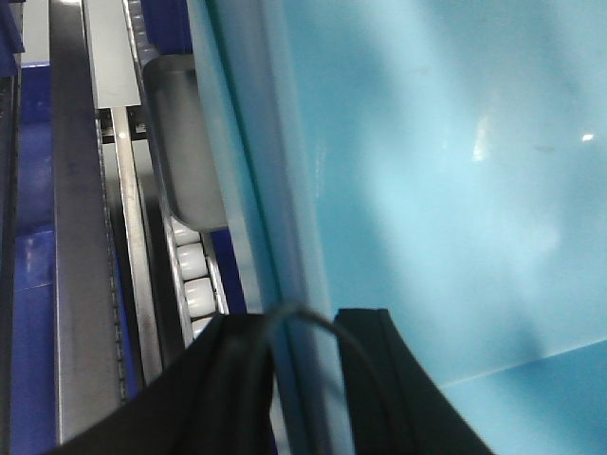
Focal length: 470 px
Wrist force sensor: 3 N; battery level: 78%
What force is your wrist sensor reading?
My wrist force sensor is reading 3 N.

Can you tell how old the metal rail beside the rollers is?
No, I can't tell the rail's age from a photo.

Is the pale blue bin at [455, 190] set back farther from the camera than point [149, 30]?
no

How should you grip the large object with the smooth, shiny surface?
Firmly by its rim, without scraping it.

what is distance of point [589, 326] to the camera
Measure in cm. A rough figure will do.
22 centimeters

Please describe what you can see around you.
A smooth, shiny, pale blue surface with a thick rim fills much of the view on the right. To the left are metal rails, a grey panel and a row of small white rollers, with dark blue areas around them. My dark gripper is blurry at the bottom.

